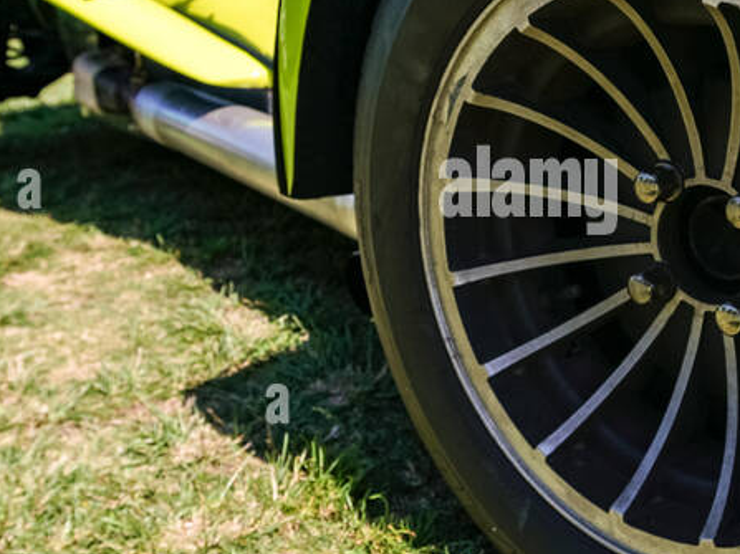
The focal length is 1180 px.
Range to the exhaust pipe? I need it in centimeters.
Around 167.6 cm.

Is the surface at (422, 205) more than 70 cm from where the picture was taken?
Yes.

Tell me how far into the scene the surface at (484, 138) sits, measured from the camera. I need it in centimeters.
Around 101.5 cm.

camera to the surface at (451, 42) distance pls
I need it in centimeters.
Around 98.1 cm.

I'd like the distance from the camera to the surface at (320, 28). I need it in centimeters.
Around 112.9 cm.

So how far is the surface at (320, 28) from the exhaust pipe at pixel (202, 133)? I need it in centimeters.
Around 60.9 cm.

